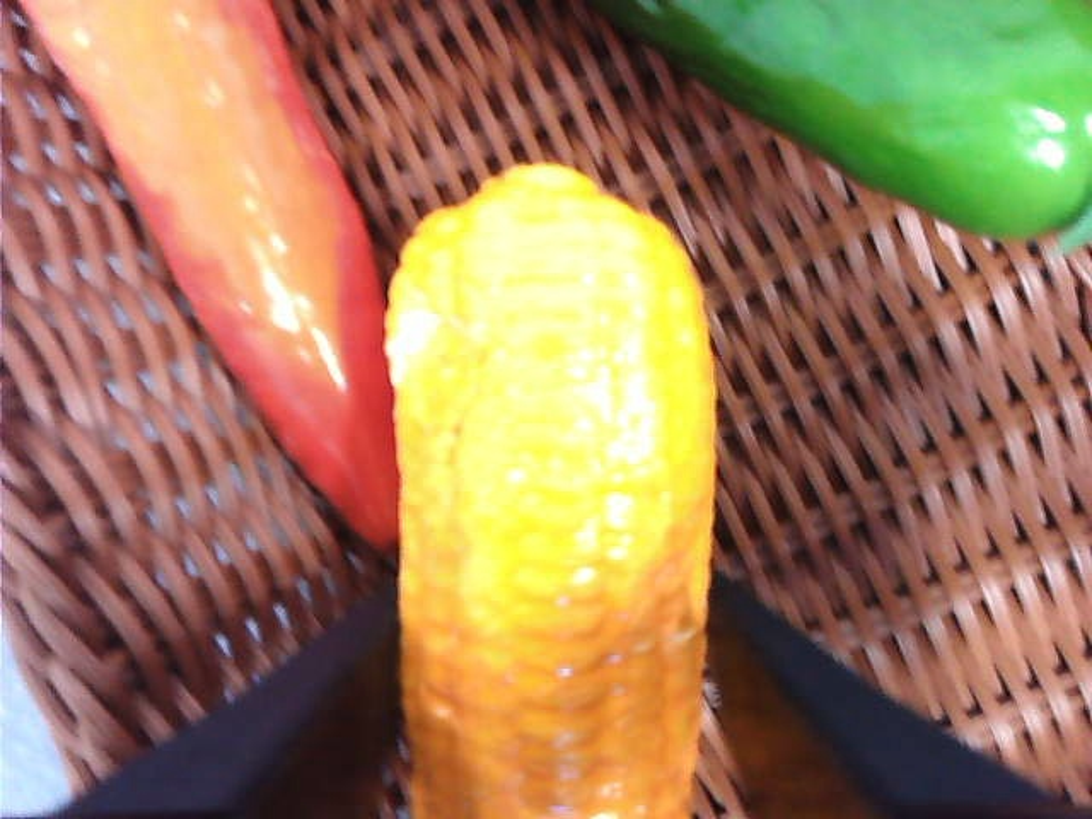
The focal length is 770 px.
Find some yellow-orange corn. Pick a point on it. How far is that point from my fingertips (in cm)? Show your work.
Where the fingertips would meet: at (564, 596), depth ≈ 12.3 cm
Yellow-orange corn: at (551, 365), depth ≈ 9.4 cm
Forward = object depth - fingertip depth = 9.4 - 12.3 = -2.9 cm
Right of the fingertips ≈ -0.2 cm
Down from the fingertips ≈ -3.5 cm
Straight-line distance = sqrt(forward^2 + right^2 + down^2) = sqrt((-2.9)^2 + (-0.2)^2 + (-3.5)^2) = 4.5 cm
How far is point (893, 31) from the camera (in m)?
0.11
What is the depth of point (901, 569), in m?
0.14
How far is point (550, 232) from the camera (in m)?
0.10
